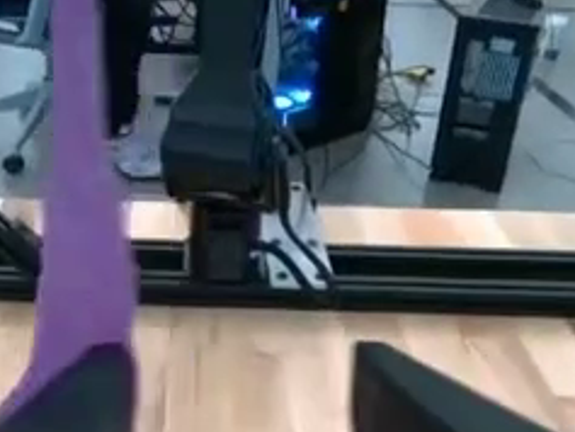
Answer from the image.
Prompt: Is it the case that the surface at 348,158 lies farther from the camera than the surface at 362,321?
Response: Yes

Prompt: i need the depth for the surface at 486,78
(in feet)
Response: 8.2 ft

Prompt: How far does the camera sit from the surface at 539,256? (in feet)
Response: 2.3 ft

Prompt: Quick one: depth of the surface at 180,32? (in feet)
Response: 11.5 ft

